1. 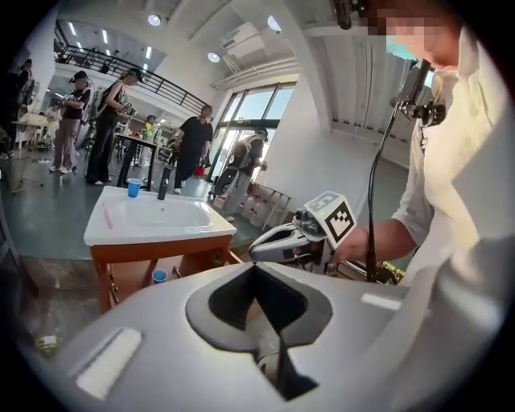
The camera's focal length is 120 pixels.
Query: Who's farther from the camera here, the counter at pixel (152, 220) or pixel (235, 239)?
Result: pixel (235, 239)
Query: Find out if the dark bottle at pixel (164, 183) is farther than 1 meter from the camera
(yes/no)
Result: no
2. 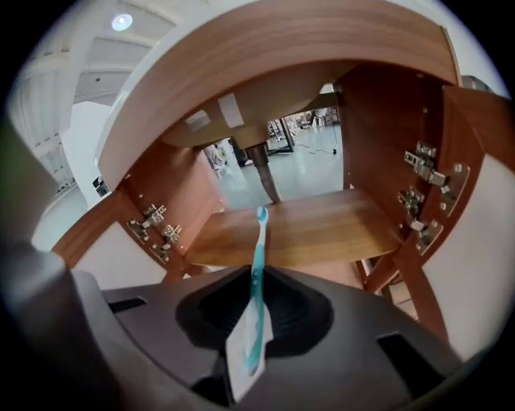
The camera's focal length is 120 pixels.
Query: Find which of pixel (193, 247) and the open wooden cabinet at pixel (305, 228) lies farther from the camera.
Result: pixel (193, 247)
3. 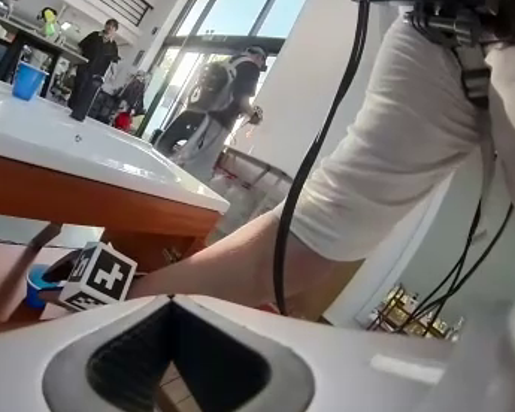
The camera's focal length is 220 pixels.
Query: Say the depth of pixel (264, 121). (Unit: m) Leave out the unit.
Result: 2.85
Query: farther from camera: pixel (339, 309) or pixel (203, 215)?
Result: pixel (339, 309)
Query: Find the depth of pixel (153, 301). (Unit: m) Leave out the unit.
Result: 0.09
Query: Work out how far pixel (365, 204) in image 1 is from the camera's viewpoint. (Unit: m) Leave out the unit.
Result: 1.76
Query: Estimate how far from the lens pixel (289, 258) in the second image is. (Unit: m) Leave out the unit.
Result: 0.23
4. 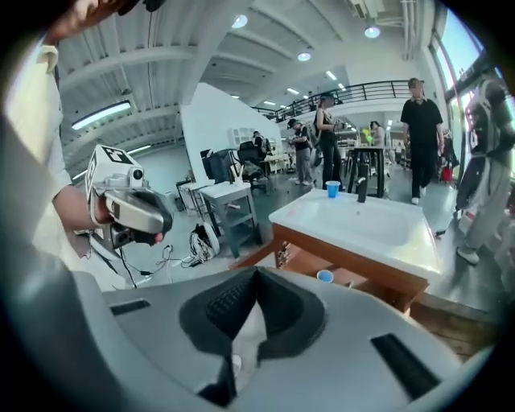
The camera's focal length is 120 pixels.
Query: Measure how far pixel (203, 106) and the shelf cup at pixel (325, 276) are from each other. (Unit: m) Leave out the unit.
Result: 3.98
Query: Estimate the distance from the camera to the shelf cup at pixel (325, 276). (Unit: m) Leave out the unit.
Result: 0.49
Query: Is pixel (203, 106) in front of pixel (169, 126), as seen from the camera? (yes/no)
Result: yes
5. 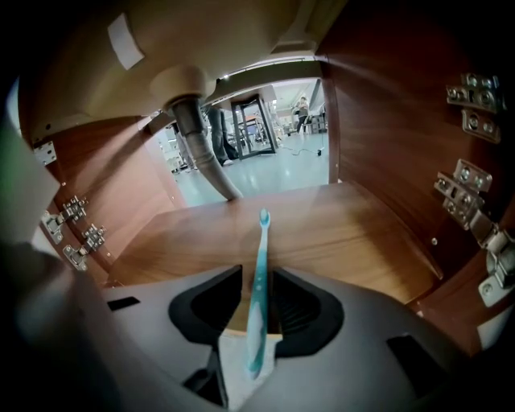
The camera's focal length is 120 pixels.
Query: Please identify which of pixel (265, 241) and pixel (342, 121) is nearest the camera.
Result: pixel (265, 241)
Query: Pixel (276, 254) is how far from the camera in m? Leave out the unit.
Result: 0.13
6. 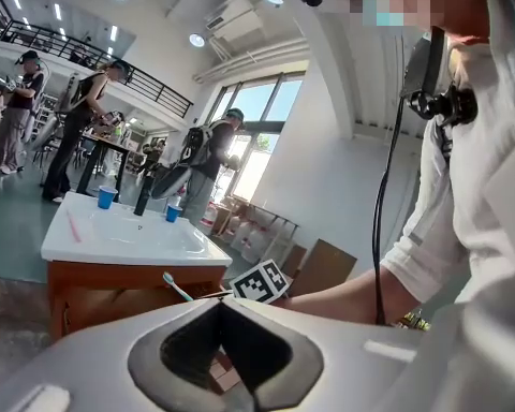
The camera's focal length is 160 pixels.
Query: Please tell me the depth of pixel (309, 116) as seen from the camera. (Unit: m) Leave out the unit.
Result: 2.92
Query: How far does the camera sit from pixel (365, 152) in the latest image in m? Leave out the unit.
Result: 2.33
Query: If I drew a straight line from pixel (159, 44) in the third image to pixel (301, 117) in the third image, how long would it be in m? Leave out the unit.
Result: 4.03
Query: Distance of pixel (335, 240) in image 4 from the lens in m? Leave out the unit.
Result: 0.32
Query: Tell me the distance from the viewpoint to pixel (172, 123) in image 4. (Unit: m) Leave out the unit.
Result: 2.96
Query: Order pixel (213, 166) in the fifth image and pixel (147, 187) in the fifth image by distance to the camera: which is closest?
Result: pixel (213, 166) in the fifth image
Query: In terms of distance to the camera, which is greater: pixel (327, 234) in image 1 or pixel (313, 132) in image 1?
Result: pixel (313, 132) in image 1
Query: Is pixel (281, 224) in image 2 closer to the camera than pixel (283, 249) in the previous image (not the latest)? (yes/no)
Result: no
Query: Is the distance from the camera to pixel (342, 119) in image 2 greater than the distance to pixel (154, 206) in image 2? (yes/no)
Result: yes
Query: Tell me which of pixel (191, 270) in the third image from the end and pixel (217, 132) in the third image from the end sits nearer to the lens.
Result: pixel (191, 270) in the third image from the end
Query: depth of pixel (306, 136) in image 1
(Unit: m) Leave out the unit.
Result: 2.40
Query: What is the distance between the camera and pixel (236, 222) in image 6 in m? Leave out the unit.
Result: 2.59
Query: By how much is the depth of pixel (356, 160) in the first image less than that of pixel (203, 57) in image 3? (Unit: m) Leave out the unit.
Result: 2.01
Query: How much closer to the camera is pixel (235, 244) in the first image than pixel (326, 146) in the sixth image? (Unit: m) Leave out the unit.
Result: 1.16
